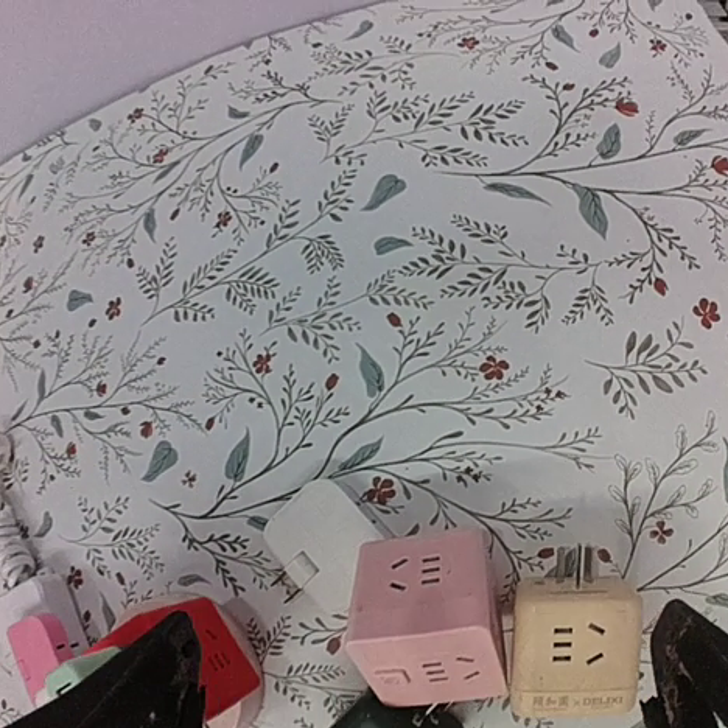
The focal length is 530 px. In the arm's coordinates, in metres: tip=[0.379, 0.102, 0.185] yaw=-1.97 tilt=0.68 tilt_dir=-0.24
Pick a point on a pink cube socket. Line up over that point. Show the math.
Pink cube socket: at (425, 638)
Going straight down, the gripper lands at: (463, 565)
Error right in the image ≈ -0.014 m
Error up in the image ≈ -0.026 m
Image right, in the arm's axes = (cos(yaw), sin(yaw)) = (cos(-1.97), sin(-1.97)) = (-0.389, -0.921)
Image up, in the arm's axes = (-sin(yaw), cos(yaw)) = (0.921, -0.389)
Move = error right × image right + error up × image up = -0.014 × (-0.389, -0.921) + (-0.026) × (0.921, -0.389) = (-0.018, 0.023) m
Goal = tip + move = (0.379, 0.102) + (-0.018, 0.023) = (0.361, 0.125) m
Distance to move = √((-0.018)² + 0.023²) = 0.029 m
Already lined up (within 0.02 m)? 0.029 ≥ 0.02, so no
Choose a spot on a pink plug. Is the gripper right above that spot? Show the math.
Pink plug: at (38, 638)
Going straight down, the gripper lands at: (463, 565)
Error right in the image ≈ -0.273 m
Error up in the image ≈ -0.073 m
Image right, in the arm's axes = (cos(yaw), sin(yaw)) = (cos(-1.97), sin(-1.97)) = (-0.389, -0.921)
Image up, in the arm's axes = (-sin(yaw), cos(yaw)) = (0.921, -0.389)
Move = error right × image right + error up × image up = -0.273 × (-0.389, -0.921) + (-0.073) × (0.921, -0.389) = (0.039, 0.280) m
Goal = tip + move = (0.379, 0.102) + (0.039, 0.280) = (0.418, 0.382) m
Distance to move = √(0.039² + 0.280²) = 0.283 m
Lined up (within 0.02 m)? 0.283 ≥ 0.02, so no
